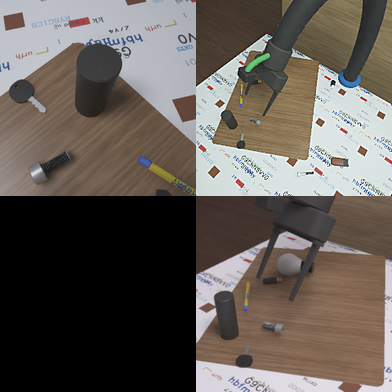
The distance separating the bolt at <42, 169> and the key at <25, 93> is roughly eight centimetres.
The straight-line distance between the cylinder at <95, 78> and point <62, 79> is ten centimetres.
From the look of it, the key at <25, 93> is twenty-two centimetres from the camera.
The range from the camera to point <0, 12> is twenty-six centimetres.
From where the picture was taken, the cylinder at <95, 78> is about fifteen centimetres away.
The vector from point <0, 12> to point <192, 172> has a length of twenty-nine centimetres.
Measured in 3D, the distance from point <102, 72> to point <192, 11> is twenty-one centimetres.
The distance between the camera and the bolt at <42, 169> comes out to eighteen centimetres.
